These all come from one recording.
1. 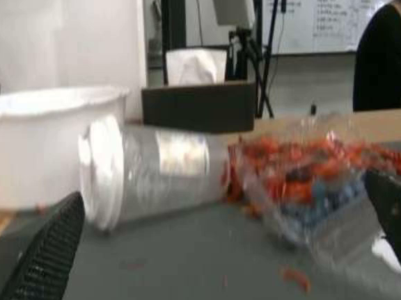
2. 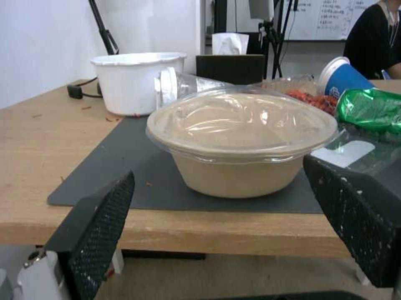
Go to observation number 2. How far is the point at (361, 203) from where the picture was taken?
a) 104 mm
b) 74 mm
b
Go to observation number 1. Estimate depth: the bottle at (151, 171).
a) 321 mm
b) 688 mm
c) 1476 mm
a
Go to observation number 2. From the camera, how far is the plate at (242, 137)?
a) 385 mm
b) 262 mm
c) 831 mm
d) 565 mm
b
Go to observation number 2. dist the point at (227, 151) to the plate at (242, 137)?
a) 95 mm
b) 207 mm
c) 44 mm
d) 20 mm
a
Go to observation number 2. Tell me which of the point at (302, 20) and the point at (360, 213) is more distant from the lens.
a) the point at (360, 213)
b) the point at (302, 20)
b
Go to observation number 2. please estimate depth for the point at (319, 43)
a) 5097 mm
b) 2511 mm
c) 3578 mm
b
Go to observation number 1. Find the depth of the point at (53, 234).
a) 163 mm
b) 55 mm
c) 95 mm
c
